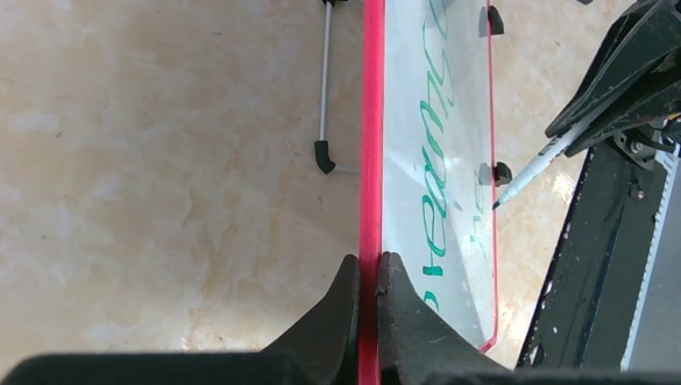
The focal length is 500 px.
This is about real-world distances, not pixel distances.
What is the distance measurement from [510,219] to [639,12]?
24.4cm

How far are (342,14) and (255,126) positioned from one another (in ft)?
0.425

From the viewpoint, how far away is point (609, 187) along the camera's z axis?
524mm

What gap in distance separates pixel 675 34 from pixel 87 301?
345 mm

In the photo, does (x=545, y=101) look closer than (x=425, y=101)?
No

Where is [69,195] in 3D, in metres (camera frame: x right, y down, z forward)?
(-0.167, 0.002, 0.321)

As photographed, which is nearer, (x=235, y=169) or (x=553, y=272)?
(x=235, y=169)

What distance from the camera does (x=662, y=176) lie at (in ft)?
1.848

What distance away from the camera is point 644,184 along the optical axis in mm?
545

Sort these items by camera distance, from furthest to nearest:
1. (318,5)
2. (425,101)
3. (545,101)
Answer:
(545,101) > (318,5) > (425,101)

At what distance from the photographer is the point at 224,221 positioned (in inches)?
14.01

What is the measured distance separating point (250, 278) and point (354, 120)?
0.151 metres

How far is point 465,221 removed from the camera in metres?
0.279

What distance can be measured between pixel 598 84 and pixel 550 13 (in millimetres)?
325

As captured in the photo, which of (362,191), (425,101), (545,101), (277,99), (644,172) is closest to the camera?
(362,191)

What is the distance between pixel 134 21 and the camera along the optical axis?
14.02 inches

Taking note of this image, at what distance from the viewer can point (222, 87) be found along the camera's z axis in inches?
14.66

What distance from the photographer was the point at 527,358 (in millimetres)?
442

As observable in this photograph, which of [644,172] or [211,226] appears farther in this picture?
[644,172]

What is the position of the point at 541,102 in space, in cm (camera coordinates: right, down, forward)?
(20.8, -9.3, 50.8)

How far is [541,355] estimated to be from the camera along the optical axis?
1.472ft

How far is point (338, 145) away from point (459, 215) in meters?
0.161

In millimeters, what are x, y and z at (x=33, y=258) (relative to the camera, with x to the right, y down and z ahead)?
(-182, 39, 307)
